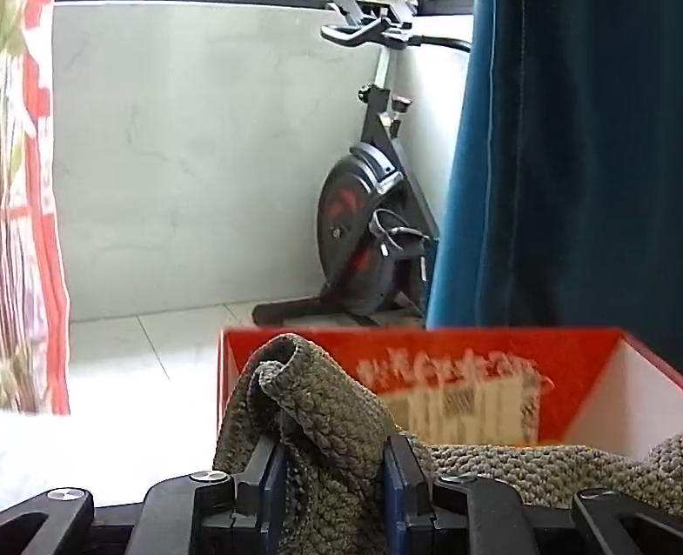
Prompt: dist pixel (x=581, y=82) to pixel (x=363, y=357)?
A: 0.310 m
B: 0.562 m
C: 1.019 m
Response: A

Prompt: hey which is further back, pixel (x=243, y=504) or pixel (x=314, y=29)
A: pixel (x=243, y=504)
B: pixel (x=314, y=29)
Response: B

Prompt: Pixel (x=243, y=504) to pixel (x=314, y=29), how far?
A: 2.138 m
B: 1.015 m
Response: A

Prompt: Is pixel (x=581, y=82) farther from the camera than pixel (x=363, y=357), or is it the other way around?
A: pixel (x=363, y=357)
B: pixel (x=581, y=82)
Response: B

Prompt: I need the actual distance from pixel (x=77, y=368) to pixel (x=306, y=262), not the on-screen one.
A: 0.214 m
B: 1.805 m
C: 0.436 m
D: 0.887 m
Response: D

